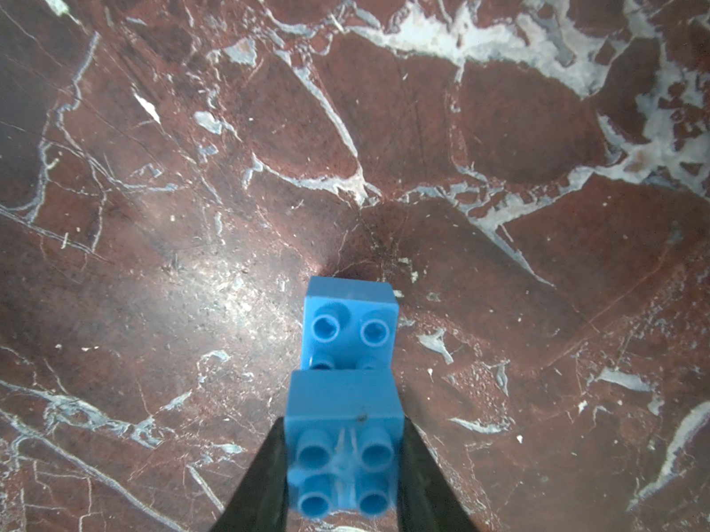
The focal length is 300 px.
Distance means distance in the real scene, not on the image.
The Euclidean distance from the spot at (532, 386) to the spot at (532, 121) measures 5.4 inches.
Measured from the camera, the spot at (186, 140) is 5.3 inches away.
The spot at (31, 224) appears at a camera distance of 5.6 inches.
